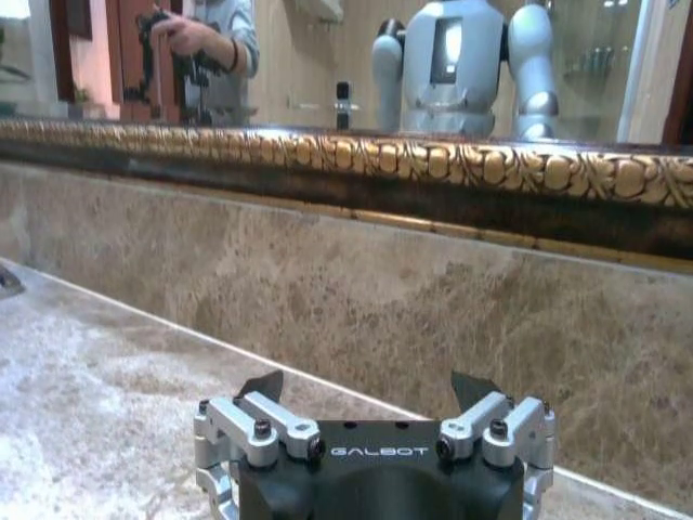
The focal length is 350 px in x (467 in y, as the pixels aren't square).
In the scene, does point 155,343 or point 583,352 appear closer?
point 583,352

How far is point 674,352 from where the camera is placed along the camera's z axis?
0.228 metres

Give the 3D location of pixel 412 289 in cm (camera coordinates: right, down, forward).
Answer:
(5.4, 1.3, 29.8)

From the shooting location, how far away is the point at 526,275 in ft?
0.851

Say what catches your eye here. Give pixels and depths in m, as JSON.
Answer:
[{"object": "back wall", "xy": [366, 387], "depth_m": 0.328}]

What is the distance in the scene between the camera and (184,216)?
0.399 metres

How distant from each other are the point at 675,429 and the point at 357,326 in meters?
0.231

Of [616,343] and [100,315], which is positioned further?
[100,315]

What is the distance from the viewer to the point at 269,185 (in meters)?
0.344

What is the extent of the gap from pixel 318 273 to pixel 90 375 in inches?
9.04

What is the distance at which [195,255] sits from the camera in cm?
40.0

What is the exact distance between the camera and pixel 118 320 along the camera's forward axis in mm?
434

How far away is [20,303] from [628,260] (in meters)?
0.658

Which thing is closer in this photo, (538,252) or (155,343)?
(538,252)

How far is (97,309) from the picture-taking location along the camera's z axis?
1.503ft

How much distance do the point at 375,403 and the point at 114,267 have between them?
378mm

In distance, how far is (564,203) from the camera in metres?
0.237

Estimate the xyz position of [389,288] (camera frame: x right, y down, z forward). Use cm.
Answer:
(3.5, 1.3, 30.6)
